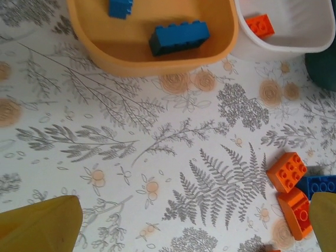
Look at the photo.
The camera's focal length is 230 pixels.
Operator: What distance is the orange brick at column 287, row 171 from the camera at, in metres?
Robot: 0.301 metres
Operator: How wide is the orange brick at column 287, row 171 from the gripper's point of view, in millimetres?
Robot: 51 millimetres
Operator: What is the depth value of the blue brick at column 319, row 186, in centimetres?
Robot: 31.7 centimetres
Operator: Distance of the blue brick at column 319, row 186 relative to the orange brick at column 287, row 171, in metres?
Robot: 0.058 metres
